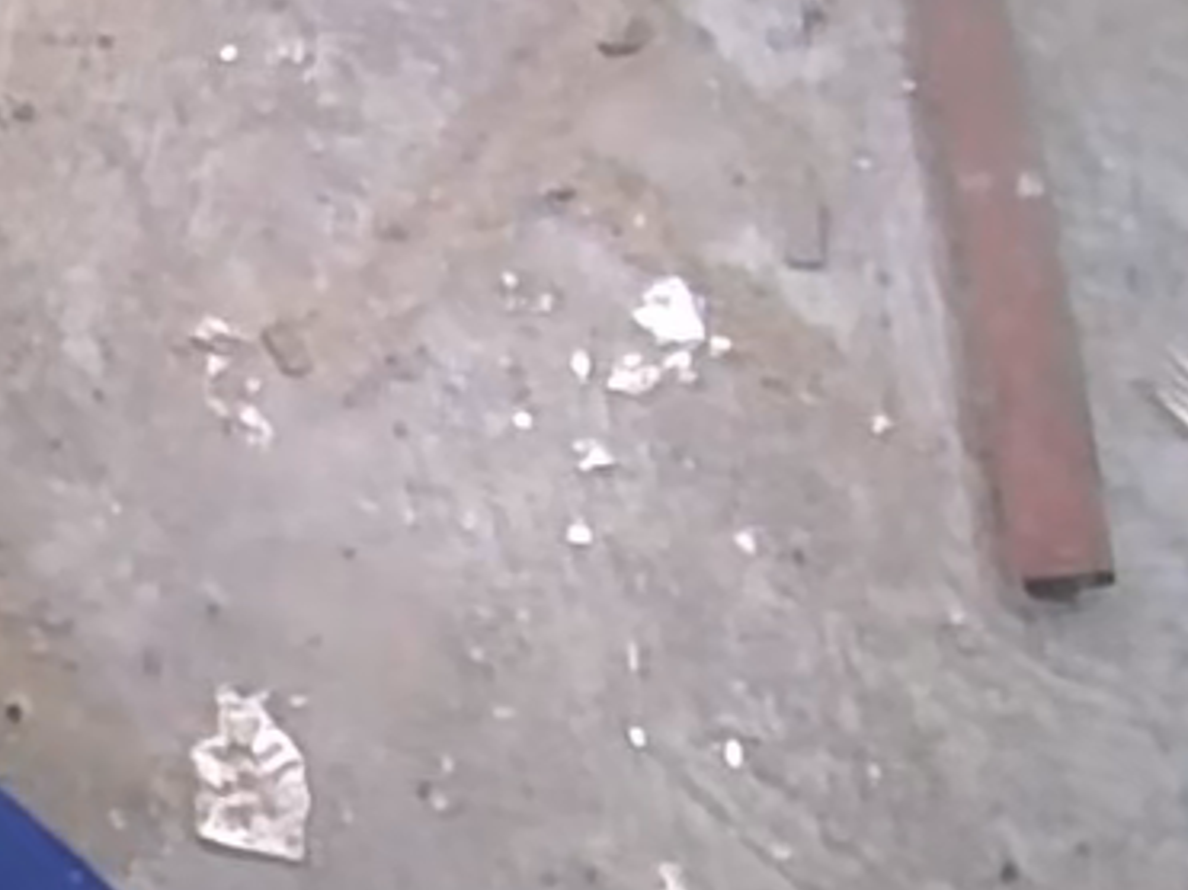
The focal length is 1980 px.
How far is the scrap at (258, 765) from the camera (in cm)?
59.9
